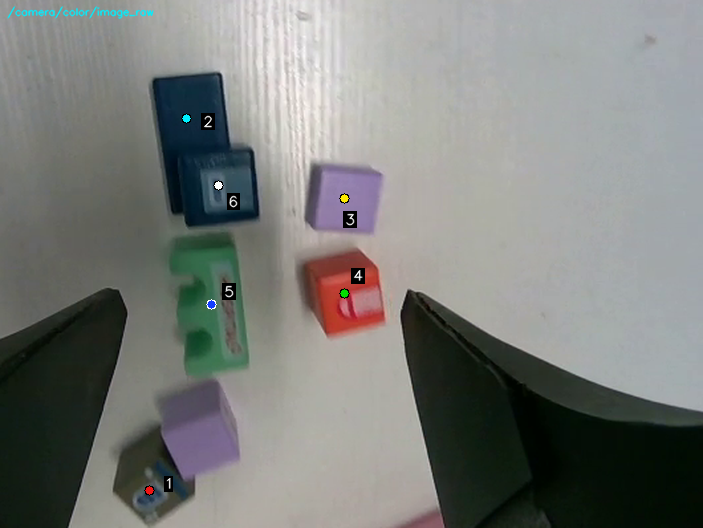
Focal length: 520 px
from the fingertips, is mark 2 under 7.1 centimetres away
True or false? false
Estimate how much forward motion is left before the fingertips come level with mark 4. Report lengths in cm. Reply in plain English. Projected onto the approach axis, the distance from the fingertips to mark 4 comes to 5.2 centimetres.
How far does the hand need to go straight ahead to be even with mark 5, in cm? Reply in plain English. The forward distance from the fingertips along the approach axis to mark 5 is 4.3 centimetres.
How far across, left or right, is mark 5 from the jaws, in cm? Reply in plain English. The left-right offset of mark 5 with respect to the end effector is 2.6 centimetres left.
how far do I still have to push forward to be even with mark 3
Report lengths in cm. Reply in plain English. Along the gripper's pointing direction, mark 3 lies ahead of the fingertips by 8.9 centimetres.
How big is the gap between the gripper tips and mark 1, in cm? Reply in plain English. The separation between the fingertips and mark 1 measures 15.5 centimetres.
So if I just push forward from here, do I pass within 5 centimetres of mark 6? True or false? true
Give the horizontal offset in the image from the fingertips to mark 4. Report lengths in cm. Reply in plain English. The side-to-side move that centers the gripper on mark 4 is 3.3 centimetres right.
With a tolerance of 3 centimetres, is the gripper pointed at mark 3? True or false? false
